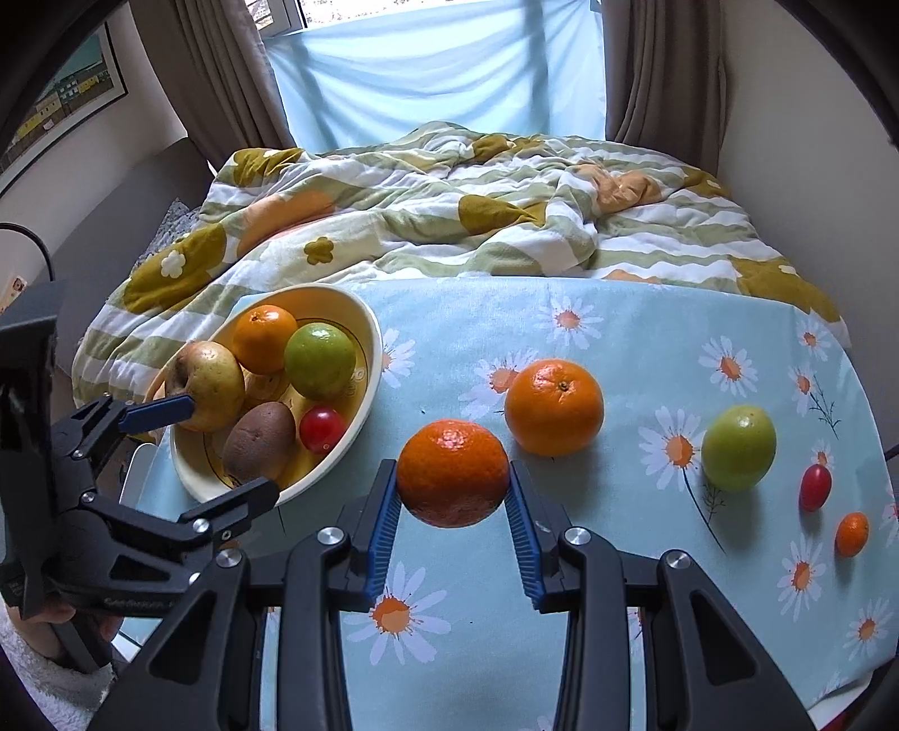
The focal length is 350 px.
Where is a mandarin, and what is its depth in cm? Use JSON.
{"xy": [453, 473], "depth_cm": 10.1}
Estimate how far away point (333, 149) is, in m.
1.22
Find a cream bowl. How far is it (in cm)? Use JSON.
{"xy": [368, 338], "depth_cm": 24.3}
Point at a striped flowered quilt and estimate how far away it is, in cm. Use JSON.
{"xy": [450, 214], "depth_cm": 62.2}
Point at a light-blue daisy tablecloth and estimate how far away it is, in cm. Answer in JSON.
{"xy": [590, 315], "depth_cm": 25.9}
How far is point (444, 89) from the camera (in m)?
0.98
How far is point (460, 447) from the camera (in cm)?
10.4
